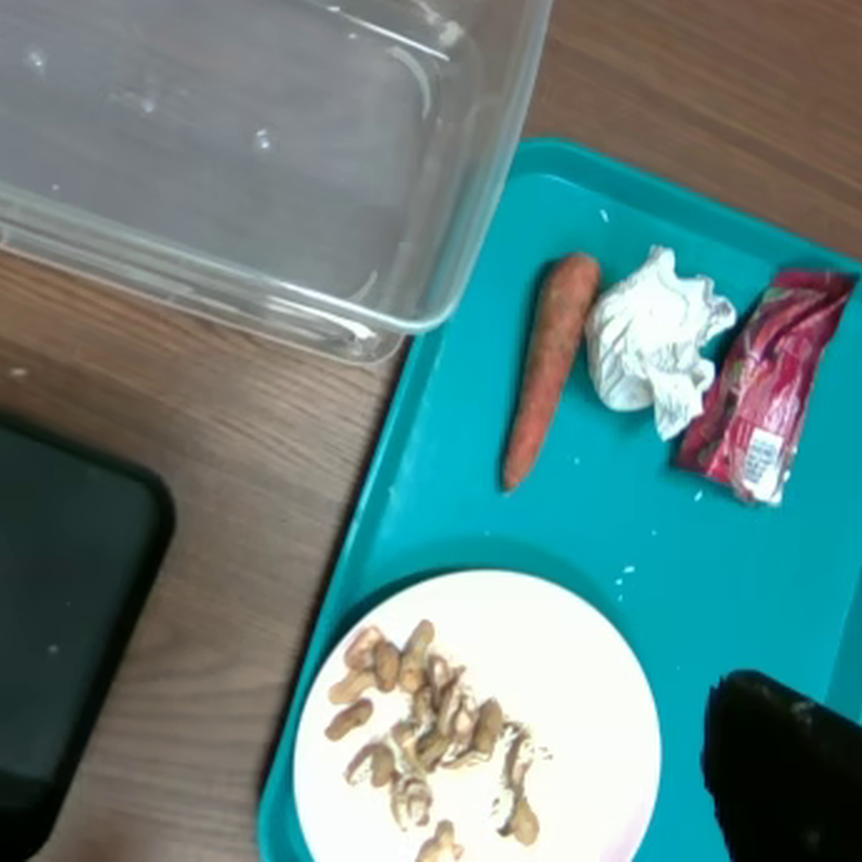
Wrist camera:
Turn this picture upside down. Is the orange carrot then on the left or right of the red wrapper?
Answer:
right
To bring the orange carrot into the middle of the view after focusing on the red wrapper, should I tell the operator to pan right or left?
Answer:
left
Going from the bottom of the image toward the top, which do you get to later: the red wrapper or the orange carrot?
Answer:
the orange carrot
